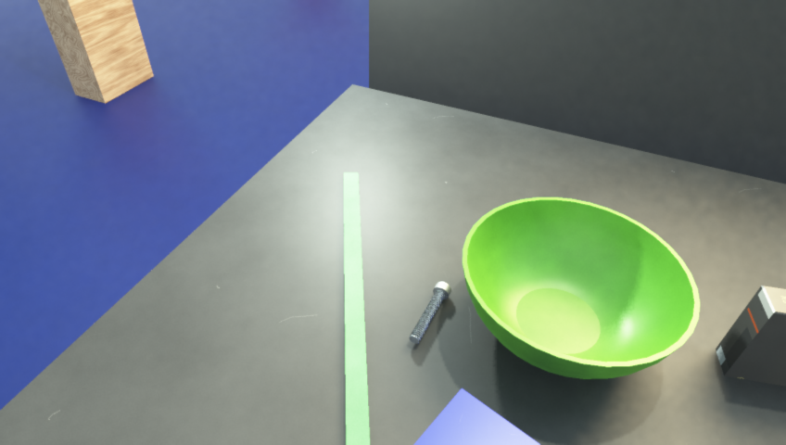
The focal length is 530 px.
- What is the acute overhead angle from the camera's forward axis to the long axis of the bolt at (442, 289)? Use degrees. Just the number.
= 25
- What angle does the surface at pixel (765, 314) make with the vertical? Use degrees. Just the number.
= 0
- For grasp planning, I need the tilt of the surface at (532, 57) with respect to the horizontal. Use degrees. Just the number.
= 90
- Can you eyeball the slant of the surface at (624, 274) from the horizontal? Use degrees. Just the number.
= 53
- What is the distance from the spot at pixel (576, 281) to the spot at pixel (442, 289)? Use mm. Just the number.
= 105
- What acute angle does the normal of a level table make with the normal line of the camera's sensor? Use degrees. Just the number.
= 49
